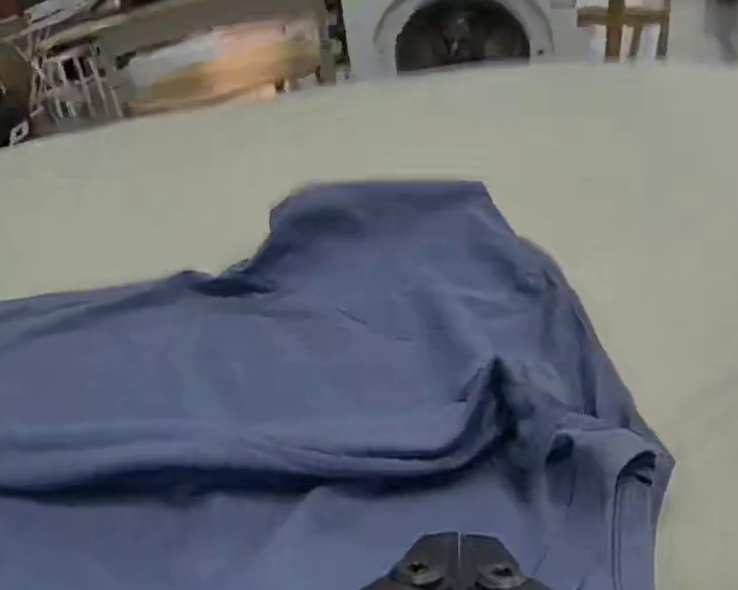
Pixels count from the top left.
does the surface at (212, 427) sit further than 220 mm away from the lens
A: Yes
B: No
A
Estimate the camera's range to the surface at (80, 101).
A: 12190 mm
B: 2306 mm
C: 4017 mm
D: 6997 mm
C
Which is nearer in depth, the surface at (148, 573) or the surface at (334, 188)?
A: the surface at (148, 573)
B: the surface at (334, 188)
A
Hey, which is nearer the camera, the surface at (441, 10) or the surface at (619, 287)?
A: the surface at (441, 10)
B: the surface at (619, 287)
B
